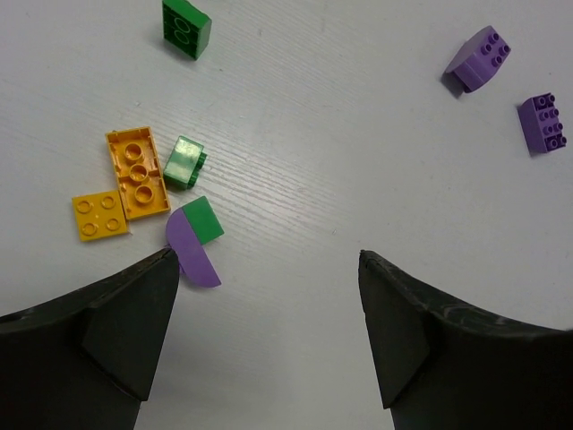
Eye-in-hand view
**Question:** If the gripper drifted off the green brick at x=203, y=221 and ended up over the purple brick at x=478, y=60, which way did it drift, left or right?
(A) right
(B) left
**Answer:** (A)

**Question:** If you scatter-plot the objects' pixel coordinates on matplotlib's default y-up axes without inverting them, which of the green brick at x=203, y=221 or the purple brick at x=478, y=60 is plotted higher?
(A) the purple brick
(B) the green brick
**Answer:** (B)

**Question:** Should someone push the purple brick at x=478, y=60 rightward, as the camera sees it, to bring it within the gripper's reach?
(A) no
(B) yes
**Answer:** (A)

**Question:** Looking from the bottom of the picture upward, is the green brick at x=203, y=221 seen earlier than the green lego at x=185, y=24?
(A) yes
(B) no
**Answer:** (A)

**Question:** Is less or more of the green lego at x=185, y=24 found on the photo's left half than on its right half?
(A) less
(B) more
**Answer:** (B)

